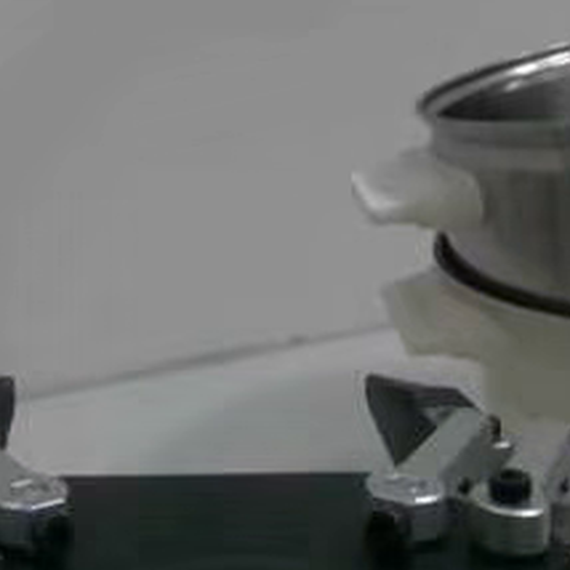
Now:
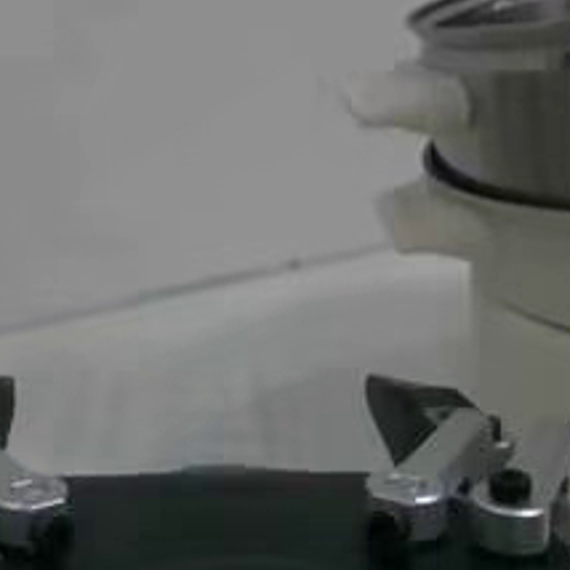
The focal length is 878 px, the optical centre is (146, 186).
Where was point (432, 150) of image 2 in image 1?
[443, 242]
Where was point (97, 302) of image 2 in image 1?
[94, 376]
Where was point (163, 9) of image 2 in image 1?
[165, 78]
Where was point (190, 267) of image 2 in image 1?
[190, 341]
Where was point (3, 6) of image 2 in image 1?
[3, 74]
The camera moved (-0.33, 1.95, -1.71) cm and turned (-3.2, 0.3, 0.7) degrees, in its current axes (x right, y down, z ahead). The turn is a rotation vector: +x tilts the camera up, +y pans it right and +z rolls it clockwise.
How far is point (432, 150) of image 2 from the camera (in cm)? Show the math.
Same point in image 1: (443, 242)
Lens distortion: small
Corrected for the turn = (443, 242) rotated by (3.2, -0.3, -0.7) degrees = (438, 189)
Parallax in y = 189 - 150 = 39 px
Pixels from centre = 189 - 186 = 3 px
Depth = (focal length * move down - pixels from centre * move ahead) / parallax = (878 * 1.95 - 3 * (-1.71)) / 39 = (1712.1 - (-5.13)) / 39 = 1717.23 / 39 = 44.0 cm
